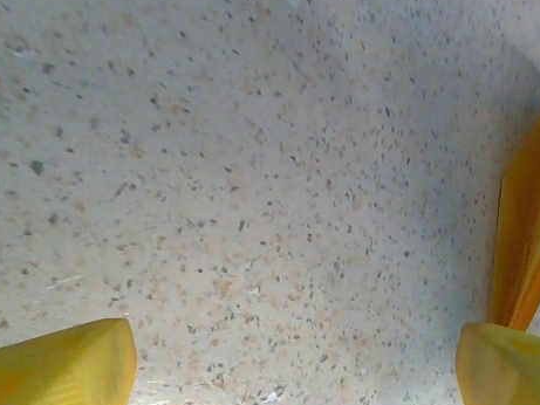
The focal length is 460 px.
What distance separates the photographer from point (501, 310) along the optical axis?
0.294m

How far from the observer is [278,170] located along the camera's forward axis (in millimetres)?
184

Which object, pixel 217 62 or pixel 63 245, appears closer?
pixel 63 245

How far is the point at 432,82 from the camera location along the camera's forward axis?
24.0 centimetres

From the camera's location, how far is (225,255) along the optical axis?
17.3cm

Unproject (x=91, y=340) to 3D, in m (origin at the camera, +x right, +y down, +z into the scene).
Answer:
(-0.031, 0.024, 0.082)

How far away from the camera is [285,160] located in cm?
18.6

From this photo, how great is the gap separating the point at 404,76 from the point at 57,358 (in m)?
0.203

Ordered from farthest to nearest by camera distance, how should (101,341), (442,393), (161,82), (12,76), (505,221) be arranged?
(505,221) → (442,393) → (161,82) → (12,76) → (101,341)

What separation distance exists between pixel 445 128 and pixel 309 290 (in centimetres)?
12.5

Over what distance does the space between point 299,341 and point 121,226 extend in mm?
93

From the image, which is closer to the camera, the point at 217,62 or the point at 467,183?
the point at 217,62

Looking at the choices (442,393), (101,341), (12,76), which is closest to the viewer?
(101,341)

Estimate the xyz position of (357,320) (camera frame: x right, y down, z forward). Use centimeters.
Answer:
(4.2, 5.6, 21.9)

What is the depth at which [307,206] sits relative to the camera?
0.640 ft

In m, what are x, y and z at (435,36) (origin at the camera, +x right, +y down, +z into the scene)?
(0.090, -0.090, 0.239)

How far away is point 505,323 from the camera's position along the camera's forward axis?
293 mm

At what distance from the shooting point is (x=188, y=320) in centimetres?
16.6

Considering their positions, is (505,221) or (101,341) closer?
(101,341)

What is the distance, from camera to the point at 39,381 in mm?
70

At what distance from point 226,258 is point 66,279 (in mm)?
56

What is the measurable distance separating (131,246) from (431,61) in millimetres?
182

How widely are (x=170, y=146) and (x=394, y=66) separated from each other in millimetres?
125
